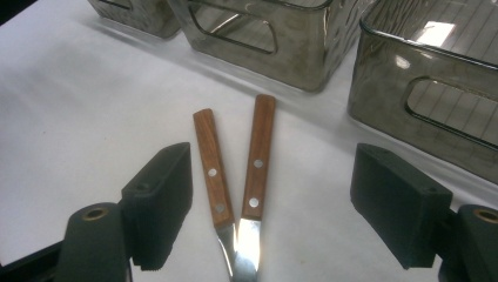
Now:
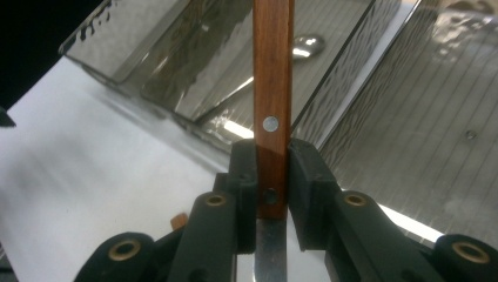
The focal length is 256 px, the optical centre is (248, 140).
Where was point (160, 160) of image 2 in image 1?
[163, 76]
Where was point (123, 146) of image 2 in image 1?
[119, 66]
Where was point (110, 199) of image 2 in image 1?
[100, 116]
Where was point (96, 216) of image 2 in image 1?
[81, 135]
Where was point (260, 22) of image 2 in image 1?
out of view
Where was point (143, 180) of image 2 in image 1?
[142, 96]
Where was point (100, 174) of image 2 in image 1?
[88, 94]
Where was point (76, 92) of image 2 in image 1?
[64, 21]
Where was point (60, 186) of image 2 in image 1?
[37, 108]
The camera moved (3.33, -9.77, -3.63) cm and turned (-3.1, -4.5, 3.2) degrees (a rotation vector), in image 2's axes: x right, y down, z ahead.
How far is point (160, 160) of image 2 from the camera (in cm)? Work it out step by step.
Same point in image 1: (163, 76)
Lens distortion: small
Without the rotation = (163, 76) rotated by (3.1, 4.5, -3.2) degrees = (180, 67)
Disparity in y = 67 - 160 = -93 px
Pixels from centre = 67 - 140 = -73 px
Depth = (focal length * move down - pixels from centre * move ahead) / disparity = (256 * (-9.77) - (-73) * (-3.63)) / (-93) = (-2501.12 - 264.99) / (-93) = -2766.11 / (-93) = 29.7 cm
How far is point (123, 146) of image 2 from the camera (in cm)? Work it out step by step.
Same point in image 1: (119, 66)
Lens distortion: small
Without the rotation = (119, 66) rotated by (3.1, 4.5, -3.2) degrees = (137, 60)
Disparity in y = 60 - 146 = -86 px
Pixels from centre = 60 - 140 = -80 px
Depth = (focal length * move down - pixels from centre * move ahead) / disparity = (256 * (-9.77) - (-80) * (-3.63)) / (-86) = (-2501.12 - 290.4) / (-86) = -2791.52 / (-86) = 32.5 cm
